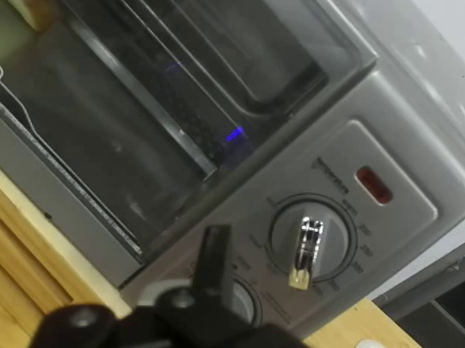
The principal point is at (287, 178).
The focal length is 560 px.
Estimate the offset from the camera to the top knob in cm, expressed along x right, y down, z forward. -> (1.0, 2.7, 24.6)
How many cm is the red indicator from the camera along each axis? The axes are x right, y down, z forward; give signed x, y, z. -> (4.0, 0.3, 25.1)
